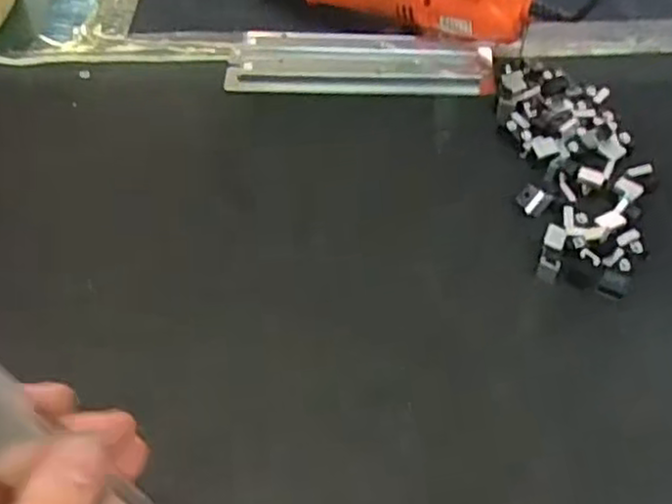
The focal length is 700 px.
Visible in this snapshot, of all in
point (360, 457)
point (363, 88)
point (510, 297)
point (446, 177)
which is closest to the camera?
point (360, 457)

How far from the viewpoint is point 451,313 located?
0.426 metres

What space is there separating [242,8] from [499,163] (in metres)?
0.268

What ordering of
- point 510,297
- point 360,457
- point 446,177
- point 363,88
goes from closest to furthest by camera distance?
point 360,457, point 510,297, point 446,177, point 363,88

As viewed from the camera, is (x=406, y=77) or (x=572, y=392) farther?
(x=406, y=77)

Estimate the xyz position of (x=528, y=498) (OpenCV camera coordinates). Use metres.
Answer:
(0.100, 0.128, 0.367)

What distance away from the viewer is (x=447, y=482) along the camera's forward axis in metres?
0.375

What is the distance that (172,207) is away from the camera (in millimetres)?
481

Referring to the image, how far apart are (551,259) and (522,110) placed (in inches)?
5.17

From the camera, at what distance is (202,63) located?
0.566 meters

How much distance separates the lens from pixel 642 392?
0.392 meters

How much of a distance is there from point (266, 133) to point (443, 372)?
8.62 inches

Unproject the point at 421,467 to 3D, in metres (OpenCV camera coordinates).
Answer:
(0.046, 0.116, 0.381)

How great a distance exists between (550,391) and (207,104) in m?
0.321

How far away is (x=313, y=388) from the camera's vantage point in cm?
40.8

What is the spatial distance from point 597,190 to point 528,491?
207 millimetres

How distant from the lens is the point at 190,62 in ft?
1.862

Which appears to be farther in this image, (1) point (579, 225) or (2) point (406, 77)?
(2) point (406, 77)

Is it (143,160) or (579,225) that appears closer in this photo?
(579,225)

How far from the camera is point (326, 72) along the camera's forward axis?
0.539 metres

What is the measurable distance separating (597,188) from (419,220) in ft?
0.391

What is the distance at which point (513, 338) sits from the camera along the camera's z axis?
0.416 metres

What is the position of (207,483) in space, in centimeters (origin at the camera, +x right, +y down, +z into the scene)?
(-7.0, 12.6, 37.9)
